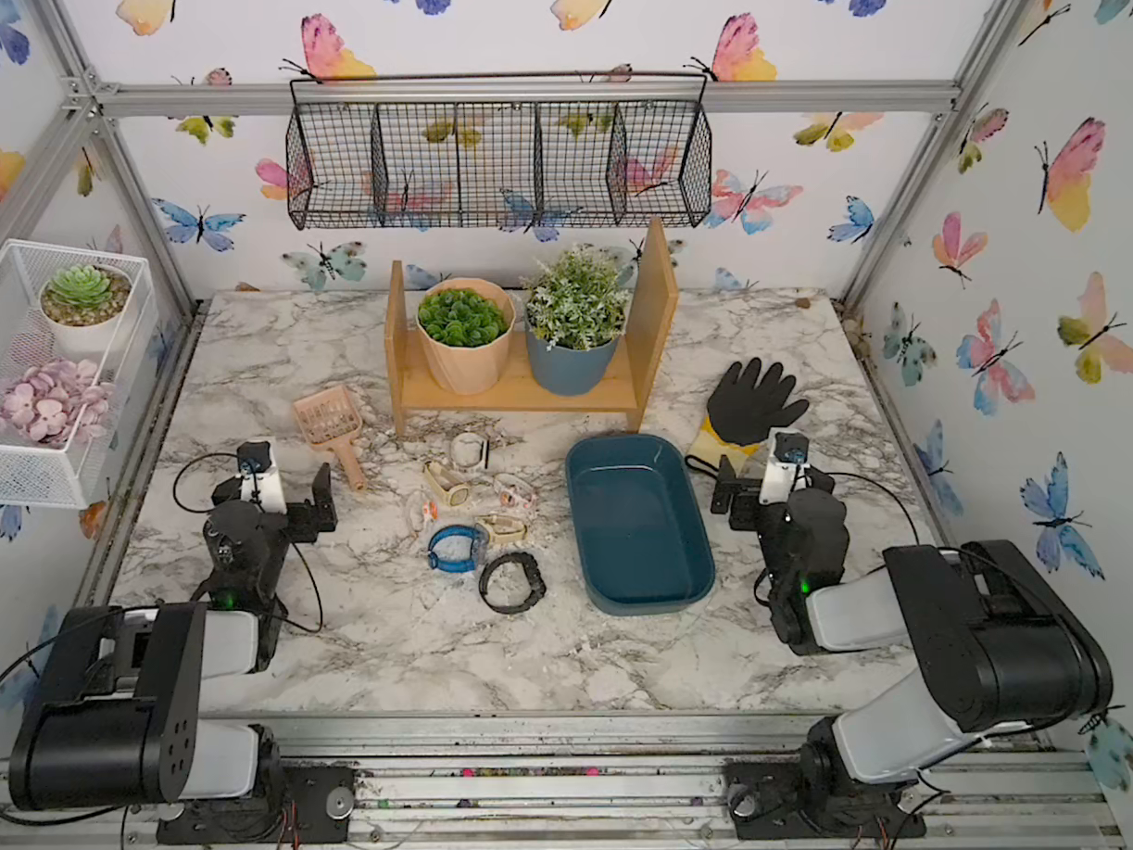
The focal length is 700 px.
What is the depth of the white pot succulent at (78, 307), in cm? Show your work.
Opposite edges: (37, 293), (119, 321)
Physical size: about 8.8 cm
Size in pixels = sqrt((119 - 37)^2 + (321 - 293)^2) = 87 px
Depth = focal length * physical size / size in pixels = 700 * 8.8 / 87 = 70.8 cm
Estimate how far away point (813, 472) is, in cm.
87.2
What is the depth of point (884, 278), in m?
1.191
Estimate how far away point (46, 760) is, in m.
0.427
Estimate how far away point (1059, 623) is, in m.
0.481
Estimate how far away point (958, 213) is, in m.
0.996
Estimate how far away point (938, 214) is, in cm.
103.5
